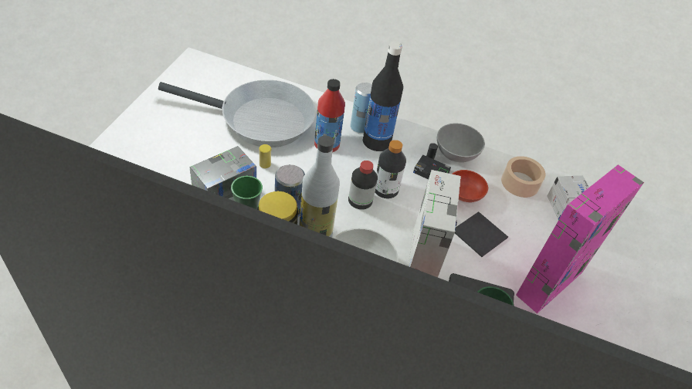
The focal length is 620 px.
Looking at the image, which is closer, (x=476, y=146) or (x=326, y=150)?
(x=326, y=150)

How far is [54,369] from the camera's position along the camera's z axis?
6.909 ft

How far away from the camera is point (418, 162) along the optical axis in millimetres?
1567

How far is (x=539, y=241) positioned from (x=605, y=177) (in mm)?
316

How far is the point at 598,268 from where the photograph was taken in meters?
1.431

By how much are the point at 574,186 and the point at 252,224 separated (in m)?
0.894

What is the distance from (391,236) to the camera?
143.0 cm

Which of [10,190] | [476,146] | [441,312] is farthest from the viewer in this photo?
[476,146]

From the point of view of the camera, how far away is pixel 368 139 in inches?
62.76

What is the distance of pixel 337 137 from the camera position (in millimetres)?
1559

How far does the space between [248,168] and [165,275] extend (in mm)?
371

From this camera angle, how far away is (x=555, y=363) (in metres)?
0.889

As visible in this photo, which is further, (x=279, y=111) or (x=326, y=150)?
(x=279, y=111)

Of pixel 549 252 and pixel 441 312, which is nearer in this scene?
pixel 441 312

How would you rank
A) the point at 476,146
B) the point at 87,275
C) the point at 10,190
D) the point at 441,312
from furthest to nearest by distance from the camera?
the point at 476,146, the point at 87,275, the point at 10,190, the point at 441,312

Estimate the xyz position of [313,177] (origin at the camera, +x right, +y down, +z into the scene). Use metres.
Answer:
(-0.065, -0.034, 1.232)

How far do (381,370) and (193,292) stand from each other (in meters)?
0.372

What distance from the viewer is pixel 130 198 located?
1.005 meters

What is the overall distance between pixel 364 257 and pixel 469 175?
73.3 cm

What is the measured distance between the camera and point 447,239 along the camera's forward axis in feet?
3.978

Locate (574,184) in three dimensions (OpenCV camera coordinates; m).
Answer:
(0.550, -0.023, 1.500)

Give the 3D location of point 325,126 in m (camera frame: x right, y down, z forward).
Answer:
(-0.050, -0.165, 1.523)

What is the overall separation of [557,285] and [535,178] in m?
0.391
